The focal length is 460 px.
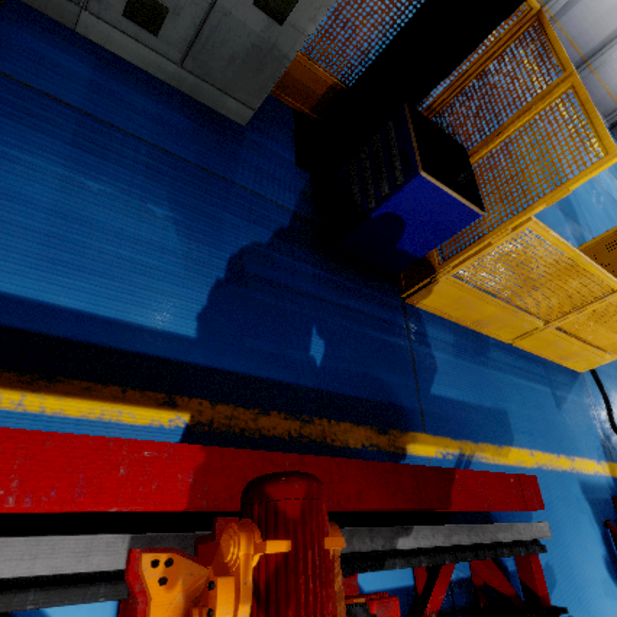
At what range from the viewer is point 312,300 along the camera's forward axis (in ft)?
12.7

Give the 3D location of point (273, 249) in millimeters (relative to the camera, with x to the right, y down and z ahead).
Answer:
(-268, -476, 3879)

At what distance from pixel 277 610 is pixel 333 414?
209 centimetres

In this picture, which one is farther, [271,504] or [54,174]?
[54,174]

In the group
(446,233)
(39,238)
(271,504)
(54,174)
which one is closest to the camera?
(271,504)

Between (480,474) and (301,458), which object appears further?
(480,474)

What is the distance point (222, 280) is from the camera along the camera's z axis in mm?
3427

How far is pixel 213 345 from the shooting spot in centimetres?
314

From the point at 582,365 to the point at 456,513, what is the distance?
4.09m

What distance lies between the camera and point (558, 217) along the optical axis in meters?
9.74

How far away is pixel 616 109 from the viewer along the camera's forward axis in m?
23.5

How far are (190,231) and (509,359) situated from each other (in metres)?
4.06

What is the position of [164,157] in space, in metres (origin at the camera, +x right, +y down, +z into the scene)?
(-1.04, -1.12, 3.64)

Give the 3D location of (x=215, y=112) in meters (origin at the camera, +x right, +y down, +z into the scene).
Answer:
(-0.79, -1.71, 4.24)

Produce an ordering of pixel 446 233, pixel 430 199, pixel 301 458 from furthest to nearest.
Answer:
pixel 446 233 → pixel 430 199 → pixel 301 458

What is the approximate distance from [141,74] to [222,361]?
96.2 inches

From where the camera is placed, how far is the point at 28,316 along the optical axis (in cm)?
258

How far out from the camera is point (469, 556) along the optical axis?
3.18m

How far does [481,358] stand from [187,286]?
3.43m

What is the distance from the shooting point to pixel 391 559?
2.79 meters

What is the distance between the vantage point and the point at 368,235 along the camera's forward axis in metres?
4.01

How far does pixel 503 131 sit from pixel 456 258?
1239 mm

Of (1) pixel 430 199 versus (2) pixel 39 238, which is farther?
(1) pixel 430 199
